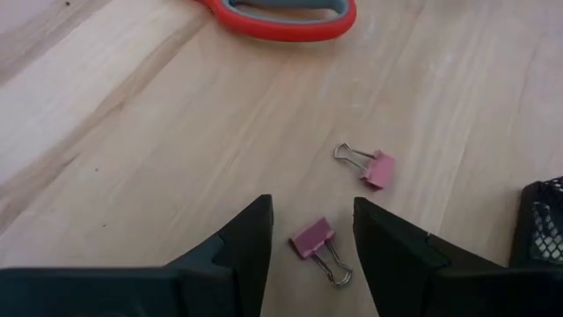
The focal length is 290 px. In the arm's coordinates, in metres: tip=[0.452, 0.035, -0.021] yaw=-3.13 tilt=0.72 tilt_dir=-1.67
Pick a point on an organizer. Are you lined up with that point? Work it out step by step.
Organizer: pixel (541, 221)
Where the gripper would land if lowered straight down: (310, 209)
Gap right in the picture ≈ 0.086 m
Gap up in the picture ≈ -0.005 m
Picture right, in the arm's axes = (cos(yaw), sin(yaw)) = (cos(-3.13), sin(-3.13)) = (-1.000, -0.012)
Picture up, in the arm's axes = (-sin(yaw), cos(yaw)) = (0.012, -1.000)
Move = gap right · picture right + gap up · picture up = 0.086 · (-1.000, -0.012) + (-0.005) · (0.012, -1.000) = (-0.086, 0.004) m
Target = tip + move = (0.452, 0.035) + (-0.086, 0.004) = (0.366, 0.039) m
Distance to move = √((-0.086)² + 0.004²) = 0.086 m
Lined up (within 0.02 m)? 0.086 ≥ 0.02, so no
